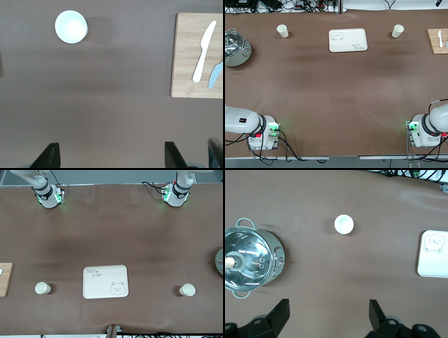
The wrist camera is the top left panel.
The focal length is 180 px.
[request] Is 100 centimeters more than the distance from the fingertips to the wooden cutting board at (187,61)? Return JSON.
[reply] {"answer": true}
